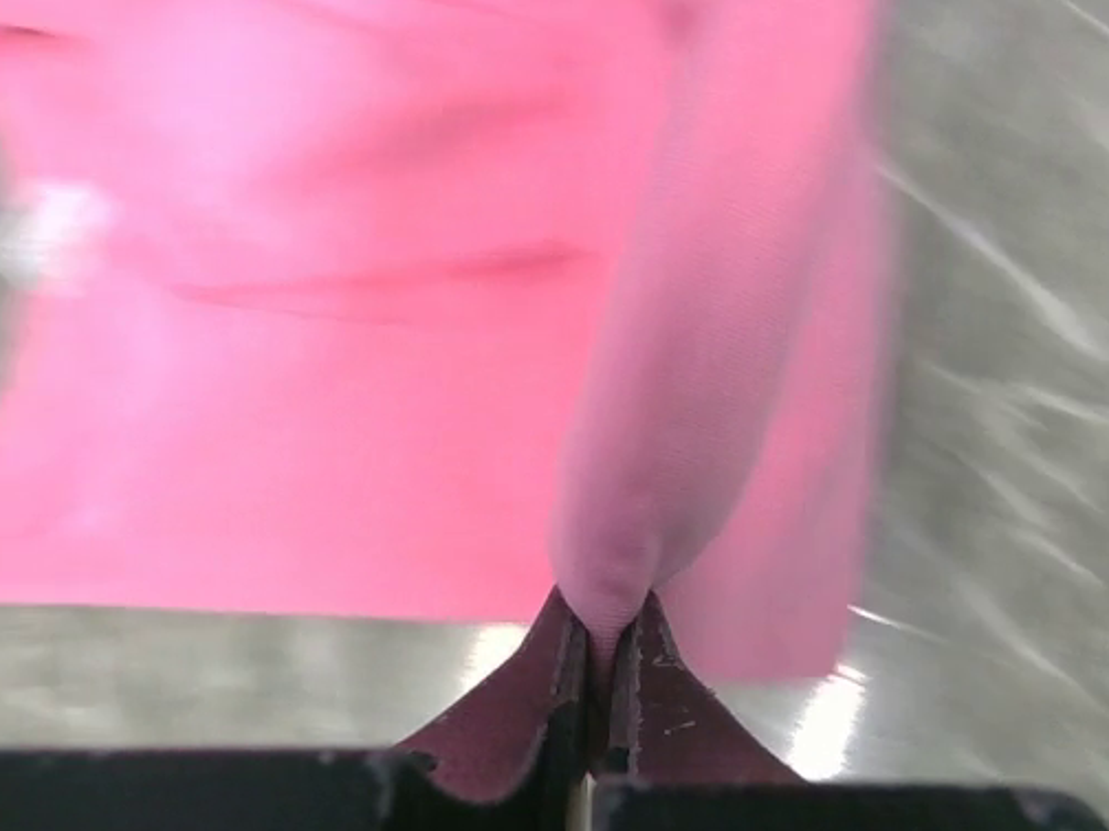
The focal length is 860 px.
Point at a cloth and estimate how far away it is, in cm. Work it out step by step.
Position in the image: (474, 297)
Opposite edges: (16, 307), (885, 328)
Size in the image = √((885 - 16)² + (328 - 307)²) = 869 px
Actual size ≈ 26.5 cm
Distance = focal length · actual size / size in the image = 860 · 26.5 / 869 = 26.2 cm
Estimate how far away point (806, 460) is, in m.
0.25
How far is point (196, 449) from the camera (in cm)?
26.0
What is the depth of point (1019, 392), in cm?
25.9
